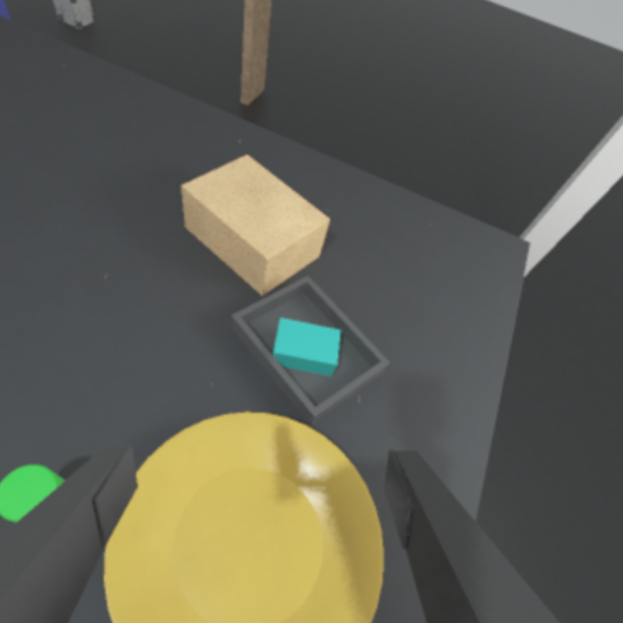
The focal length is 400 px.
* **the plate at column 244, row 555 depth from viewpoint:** 300 mm
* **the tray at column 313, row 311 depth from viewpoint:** 467 mm
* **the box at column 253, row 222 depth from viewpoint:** 450 mm
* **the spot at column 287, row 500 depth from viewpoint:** 333 mm
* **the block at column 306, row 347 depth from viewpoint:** 404 mm
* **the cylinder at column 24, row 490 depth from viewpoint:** 250 mm
